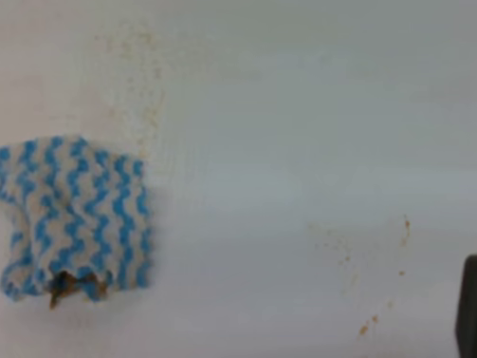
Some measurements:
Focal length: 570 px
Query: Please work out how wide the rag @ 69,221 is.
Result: roughly 7.0 cm
